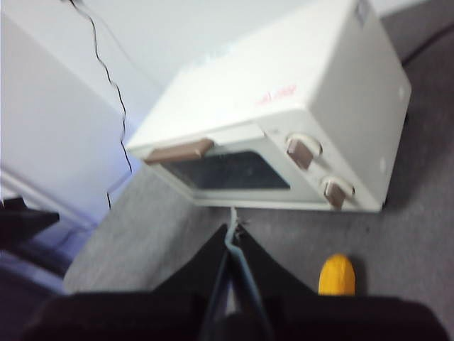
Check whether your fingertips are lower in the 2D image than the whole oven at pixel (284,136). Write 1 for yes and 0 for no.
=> 1
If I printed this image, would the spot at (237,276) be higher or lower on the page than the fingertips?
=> Lower
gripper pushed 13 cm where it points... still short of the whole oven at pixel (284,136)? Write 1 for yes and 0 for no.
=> 1
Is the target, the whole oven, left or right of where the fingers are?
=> Right
